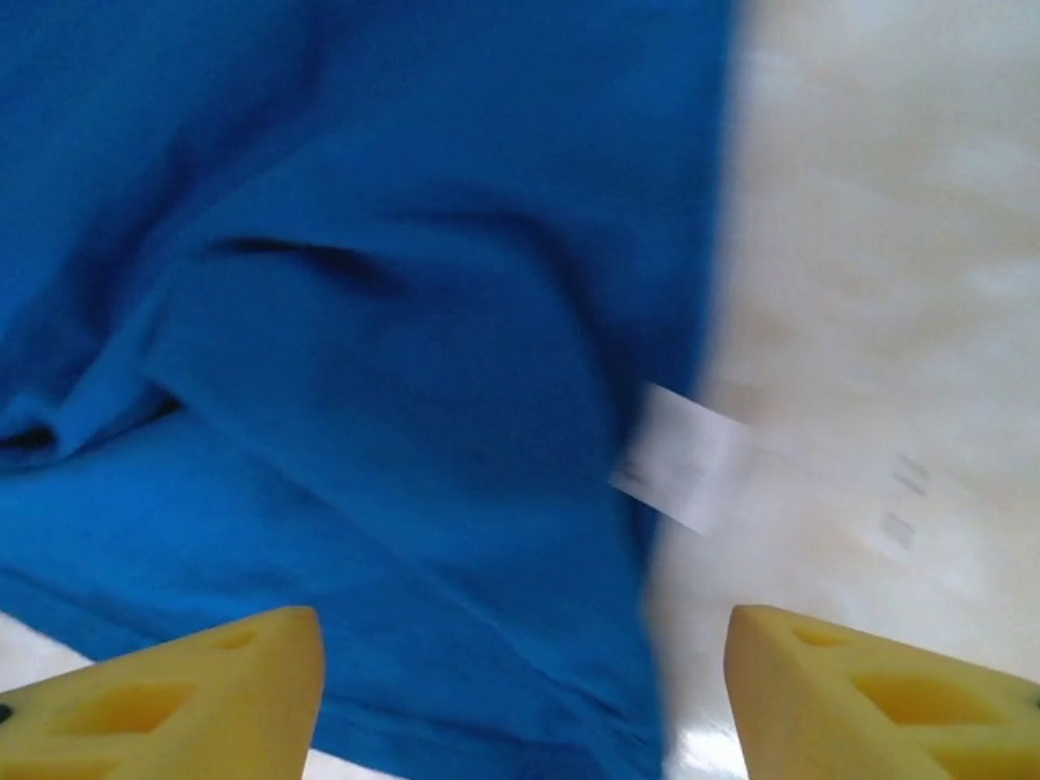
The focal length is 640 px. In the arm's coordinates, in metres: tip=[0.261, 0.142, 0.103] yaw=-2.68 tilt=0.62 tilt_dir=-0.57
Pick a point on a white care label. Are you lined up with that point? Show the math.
White care label: at (683, 459)
Spot straight below the gripper: (634, 546)
Offset right in the picture ≈ 0.013 m
Offset up in the picture ≈ 0.025 m
Picture right, in the arm's axes = (cos(yaw), sin(yaw)) = (cos(-2.68), sin(-2.68)) = (-0.895, -0.445)
Picture up, in the arm's axes = (-sin(yaw), cos(yaw)) = (0.445, -0.895)
Move = offset right · picture right + offset up · picture up = 0.013 · (-0.895, -0.445) + 0.025 · (0.445, -0.895) = (-0.001, -0.028) m
Goal = tip + move = (0.261, 0.142) + (-0.001, -0.028) = (0.260, 0.114) m
Distance to move = √((-0.001)² + (-0.028)²) = 0.028 m
Lined up (within 0.02 m)? 0.028 ≥ 0.02, so no
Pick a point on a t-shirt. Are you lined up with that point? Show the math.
T-shirt: at (358, 358)
Spot straight below the gripper: (634, 546)
Offset right in the picture ≈ -0.079 m
Offset up in the picture ≈ 0.055 m
Picture right, in the arm's axes = (cos(yaw), sin(yaw)) = (cos(-2.68), sin(-2.68)) = (-0.895, -0.445)
Picture up, in the arm's axes = (-sin(yaw), cos(yaw)) = (0.445, -0.895)
Move = offset right · picture right + offset up · picture up = -0.079 · (-0.895, -0.445) + 0.055 · (0.445, -0.895) = (0.095, -0.014) m
Goal = tip + move = (0.261, 0.142) + (0.095, -0.014) = (0.356, 0.128) m
Distance to move = √(0.095² + (-0.014)²) = 0.096 m
Lined up (within 0.02 m)? 0.096 ≥ 0.02, so no
